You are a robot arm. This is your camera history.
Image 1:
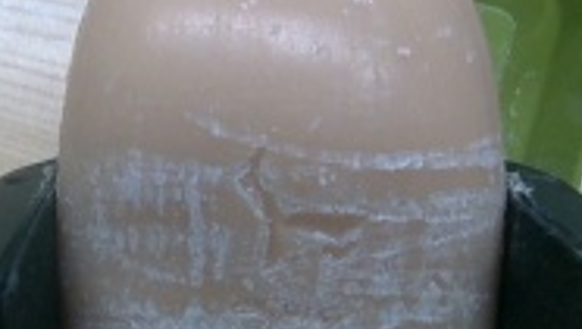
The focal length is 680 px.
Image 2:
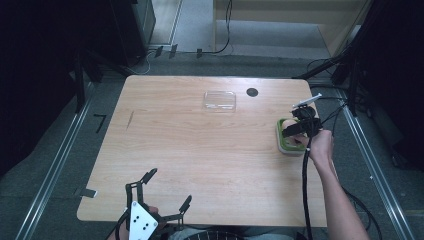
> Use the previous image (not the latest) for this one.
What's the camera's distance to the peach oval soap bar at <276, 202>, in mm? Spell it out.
sixty-five millimetres
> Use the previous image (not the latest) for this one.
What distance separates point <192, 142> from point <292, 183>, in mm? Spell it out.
ten millimetres
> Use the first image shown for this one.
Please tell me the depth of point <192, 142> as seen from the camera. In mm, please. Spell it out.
sixty-four millimetres
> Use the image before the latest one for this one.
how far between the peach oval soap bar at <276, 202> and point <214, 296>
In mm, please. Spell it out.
twelve millimetres
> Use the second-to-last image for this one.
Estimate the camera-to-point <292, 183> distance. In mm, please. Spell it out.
sixty-five millimetres
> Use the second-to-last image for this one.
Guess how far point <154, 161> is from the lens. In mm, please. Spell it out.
sixty-five millimetres
